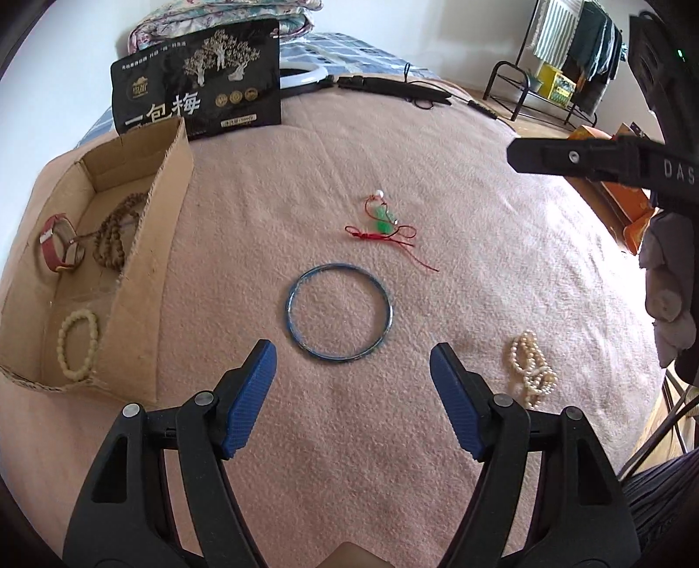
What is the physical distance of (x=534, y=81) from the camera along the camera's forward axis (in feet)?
3.867

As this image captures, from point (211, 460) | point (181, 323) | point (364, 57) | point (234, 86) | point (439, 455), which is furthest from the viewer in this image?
point (364, 57)

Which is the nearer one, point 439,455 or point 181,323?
point 439,455

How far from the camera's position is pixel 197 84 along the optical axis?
0.231 m

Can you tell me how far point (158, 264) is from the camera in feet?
0.499

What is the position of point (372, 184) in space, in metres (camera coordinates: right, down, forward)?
(0.022, -0.088, 0.250)

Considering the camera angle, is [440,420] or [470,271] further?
[470,271]

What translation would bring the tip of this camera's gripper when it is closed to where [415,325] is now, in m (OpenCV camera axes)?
(0.044, -0.001, 0.046)

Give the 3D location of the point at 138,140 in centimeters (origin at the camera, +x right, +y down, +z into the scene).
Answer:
(-23.3, -14.8, 19.8)

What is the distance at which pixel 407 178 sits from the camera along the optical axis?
0.857 ft

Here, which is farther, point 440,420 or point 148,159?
point 148,159

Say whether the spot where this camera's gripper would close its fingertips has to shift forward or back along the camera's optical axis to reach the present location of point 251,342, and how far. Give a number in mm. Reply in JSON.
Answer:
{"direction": "forward", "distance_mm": 28}

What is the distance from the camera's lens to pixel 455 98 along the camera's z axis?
45.7cm

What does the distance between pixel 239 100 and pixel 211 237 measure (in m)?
0.196

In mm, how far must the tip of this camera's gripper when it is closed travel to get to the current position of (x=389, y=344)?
46

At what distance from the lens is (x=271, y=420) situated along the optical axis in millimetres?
135

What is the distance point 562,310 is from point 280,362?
248mm

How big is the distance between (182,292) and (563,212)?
44.9 cm

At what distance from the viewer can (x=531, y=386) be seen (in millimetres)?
153

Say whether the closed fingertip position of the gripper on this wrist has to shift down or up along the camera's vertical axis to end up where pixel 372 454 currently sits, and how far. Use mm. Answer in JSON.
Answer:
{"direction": "down", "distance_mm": 69}

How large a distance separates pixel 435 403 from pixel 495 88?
2399 mm

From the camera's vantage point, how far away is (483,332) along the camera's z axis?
0.585 ft

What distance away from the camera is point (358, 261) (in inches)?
7.85

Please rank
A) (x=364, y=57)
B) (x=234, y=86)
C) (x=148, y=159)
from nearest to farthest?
(x=148, y=159)
(x=234, y=86)
(x=364, y=57)

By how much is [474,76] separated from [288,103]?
2.027 m

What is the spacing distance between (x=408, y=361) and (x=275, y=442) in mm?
96

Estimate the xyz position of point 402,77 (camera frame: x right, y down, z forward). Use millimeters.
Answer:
(116, -437, 472)
